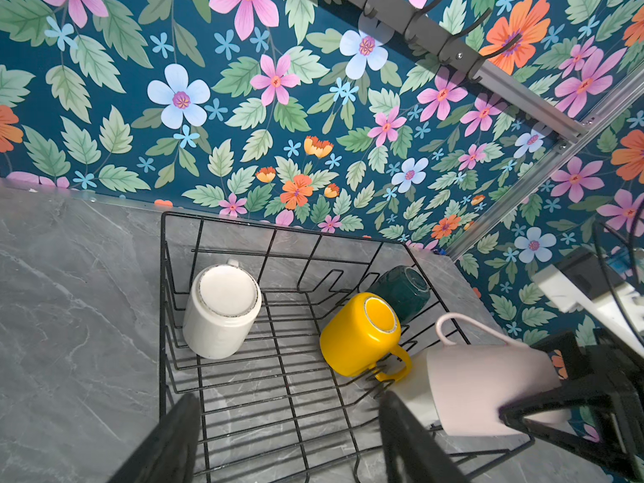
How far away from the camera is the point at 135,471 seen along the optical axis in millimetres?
59

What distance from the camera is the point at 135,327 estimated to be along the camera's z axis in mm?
338

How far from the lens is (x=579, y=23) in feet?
1.804

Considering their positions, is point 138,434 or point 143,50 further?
point 143,50

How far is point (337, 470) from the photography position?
0.352 metres

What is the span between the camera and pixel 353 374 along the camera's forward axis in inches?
16.45

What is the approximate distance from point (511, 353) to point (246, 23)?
0.481 metres

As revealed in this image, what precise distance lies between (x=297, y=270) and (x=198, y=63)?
0.358 metres

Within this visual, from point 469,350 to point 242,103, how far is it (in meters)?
0.443

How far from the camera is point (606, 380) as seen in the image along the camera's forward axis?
0.222 meters

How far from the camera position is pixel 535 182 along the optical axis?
803 millimetres

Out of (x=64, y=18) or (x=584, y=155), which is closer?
(x=64, y=18)

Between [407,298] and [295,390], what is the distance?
8.23 inches

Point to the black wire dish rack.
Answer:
(164, 297)

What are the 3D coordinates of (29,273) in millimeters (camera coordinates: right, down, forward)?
(-363, 37, 316)

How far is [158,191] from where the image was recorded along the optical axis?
49.3 cm

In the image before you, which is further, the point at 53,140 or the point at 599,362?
the point at 53,140

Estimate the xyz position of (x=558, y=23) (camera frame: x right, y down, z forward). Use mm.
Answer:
(402, -350, 534)
